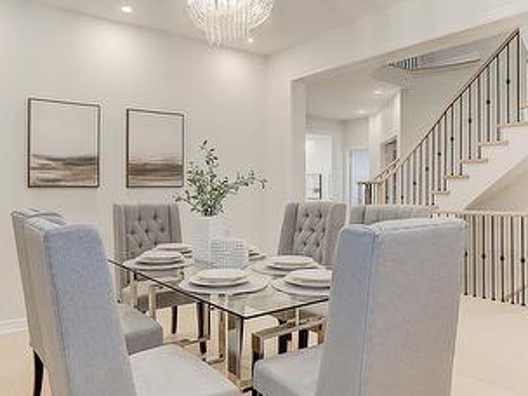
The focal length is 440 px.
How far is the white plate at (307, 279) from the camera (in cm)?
190.6
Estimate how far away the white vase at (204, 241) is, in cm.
245.5
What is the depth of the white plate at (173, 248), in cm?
280.3
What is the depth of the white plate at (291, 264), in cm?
233.4
